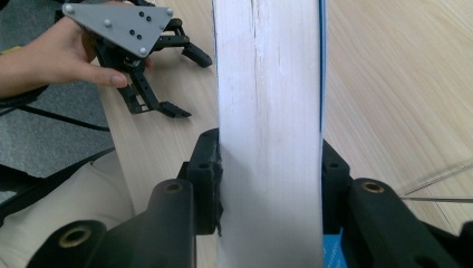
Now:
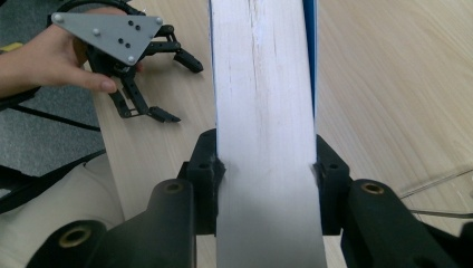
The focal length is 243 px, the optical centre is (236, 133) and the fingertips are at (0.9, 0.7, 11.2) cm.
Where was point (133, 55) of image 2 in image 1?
[144, 46]
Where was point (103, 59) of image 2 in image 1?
[112, 53]
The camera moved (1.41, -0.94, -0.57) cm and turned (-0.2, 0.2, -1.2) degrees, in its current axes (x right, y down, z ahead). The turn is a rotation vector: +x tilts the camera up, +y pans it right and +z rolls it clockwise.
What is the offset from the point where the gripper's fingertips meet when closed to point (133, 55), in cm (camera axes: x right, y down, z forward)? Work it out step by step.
Match in image 1: (144, 46)
Lens distortion: small
Without the rotation = (144, 46) rotated by (0.2, -0.2, 1.2) degrees = (145, 43)
Shift in x = 145 - 133 = 12 px
Pixels from centre = 145 - 236 = -91 px
Depth = (focal length * move right - pixels from centre * move ahead) / shift = (243 * 1.41 - (-91) * (-0.57)) / 12 = (342.63 - 51.87) / 12 = 290.76 / 12 = 24.2 cm
Right of the camera = (x - centre x) * depth / focal length = (133 - 236) * 24.2 / 243 = -10.3 cm
Down from the camera = (y - centre y) * depth / focal length = (55 - 133) * 24.2 / 243 = -7.8 cm
From the fingertips = (right, down, depth) - fingertips = (-10.3, -7.8, 24.2) - (0.9, 0.7, 11.2) = (-11.2, -8.5, 13.0) cm
Would closing now pinch that exact spot? no
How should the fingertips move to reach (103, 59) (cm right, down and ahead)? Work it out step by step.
Match in image 1: (112, 53)
Lens distortion: small
Without the rotation = (112, 53) rotated by (0.2, -0.2, 1.2) degrees = (113, 49)
Shift in x = 113 - 103 = 10 px
Pixels from centre = 113 - 236 = -123 px
Depth = (focal length * move right - pixels from centre * move ahead) / shift = (243 * 1.41 - (-123) * (-0.57)) / 10 = (342.63 - 70.11) / 10 = 272.52 / 10 = 27.3 cm
Right of the camera = (x - centre x) * depth / focal length = (103 - 236) * 27.3 / 243 = -14.9 cm
Down from the camera = (y - centre y) * depth / focal length = (59 - 133) * 27.3 / 243 = -8.3 cm
From the fingertips = (right, down, depth) - fingertips = (-14.9, -8.3, 27.3) - (0.9, 0.7, 11.2) = (-15.8, -9.0, 16.1) cm
Would closing now pinch that exact spot? no
